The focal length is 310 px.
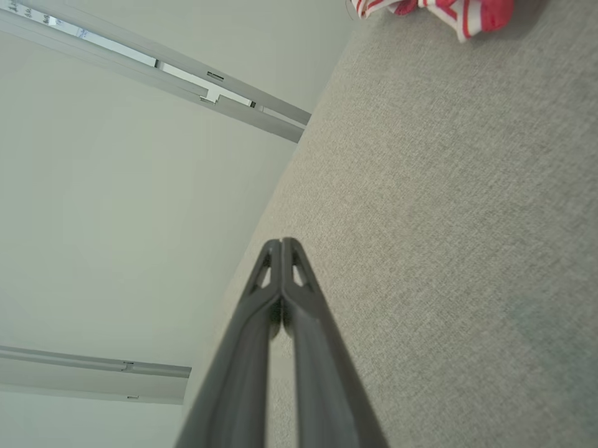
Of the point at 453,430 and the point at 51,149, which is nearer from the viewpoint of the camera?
the point at 453,430

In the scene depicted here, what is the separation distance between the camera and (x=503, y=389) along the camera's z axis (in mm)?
132

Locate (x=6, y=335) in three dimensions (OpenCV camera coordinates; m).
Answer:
(-0.935, 0.361, 0.872)

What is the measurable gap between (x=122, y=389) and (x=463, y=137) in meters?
1.26

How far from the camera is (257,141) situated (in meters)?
0.74

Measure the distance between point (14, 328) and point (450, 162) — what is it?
1.25 m

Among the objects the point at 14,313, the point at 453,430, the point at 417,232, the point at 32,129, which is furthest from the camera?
the point at 14,313

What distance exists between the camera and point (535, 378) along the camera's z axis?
0.12 m

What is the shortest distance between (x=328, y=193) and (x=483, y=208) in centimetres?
14.7

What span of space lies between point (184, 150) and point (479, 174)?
2.231 ft

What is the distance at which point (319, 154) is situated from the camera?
0.34 metres

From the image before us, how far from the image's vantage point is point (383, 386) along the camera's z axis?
0.18m

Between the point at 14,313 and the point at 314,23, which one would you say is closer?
the point at 314,23

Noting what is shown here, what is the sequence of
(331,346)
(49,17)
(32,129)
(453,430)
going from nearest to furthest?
(331,346)
(453,430)
(49,17)
(32,129)

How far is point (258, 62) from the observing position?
0.65 m

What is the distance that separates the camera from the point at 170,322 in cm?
101.4

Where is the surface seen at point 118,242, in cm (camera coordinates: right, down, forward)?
(-50.0, 5.3, 80.3)

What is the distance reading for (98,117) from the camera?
626mm

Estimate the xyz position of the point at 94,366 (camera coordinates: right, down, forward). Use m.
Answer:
(-0.724, 0.508, 1.014)

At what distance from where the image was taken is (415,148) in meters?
0.21

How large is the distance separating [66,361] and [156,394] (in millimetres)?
334

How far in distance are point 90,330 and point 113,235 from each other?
410 millimetres

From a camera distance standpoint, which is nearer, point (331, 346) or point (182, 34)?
point (331, 346)
